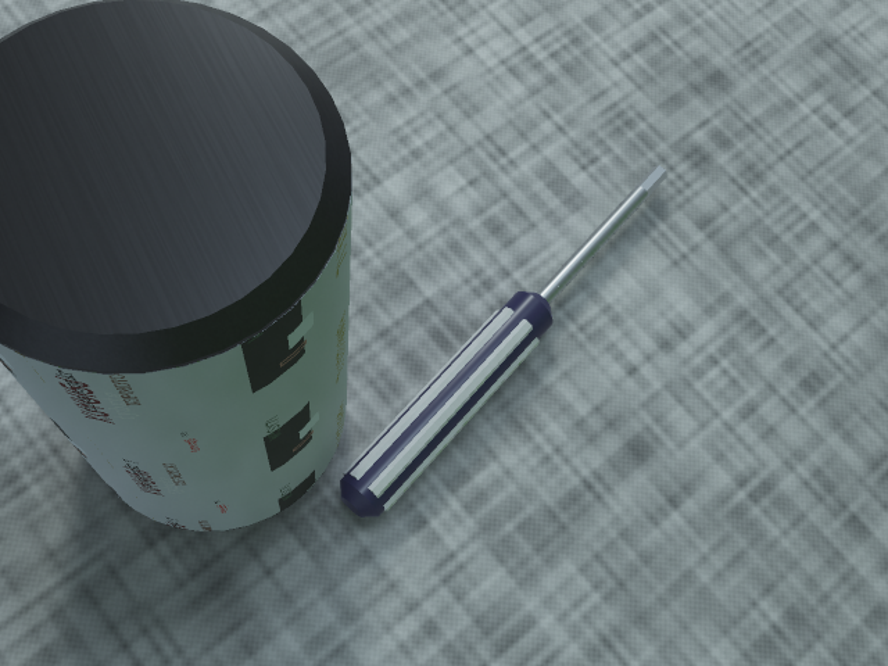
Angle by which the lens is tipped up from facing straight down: 23°
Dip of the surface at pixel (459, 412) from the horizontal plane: 52°
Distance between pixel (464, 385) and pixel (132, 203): 125 mm
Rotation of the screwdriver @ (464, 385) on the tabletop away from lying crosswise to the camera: 49°
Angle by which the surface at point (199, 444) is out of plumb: 0°
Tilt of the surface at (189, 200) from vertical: 90°
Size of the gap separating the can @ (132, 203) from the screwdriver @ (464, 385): 5 mm
